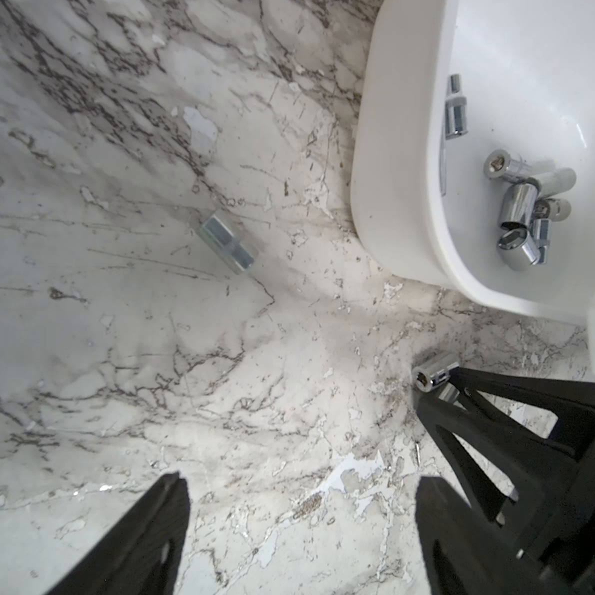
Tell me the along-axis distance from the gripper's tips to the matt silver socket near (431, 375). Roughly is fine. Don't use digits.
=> Four inches.
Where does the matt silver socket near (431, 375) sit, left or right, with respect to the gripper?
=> Right.
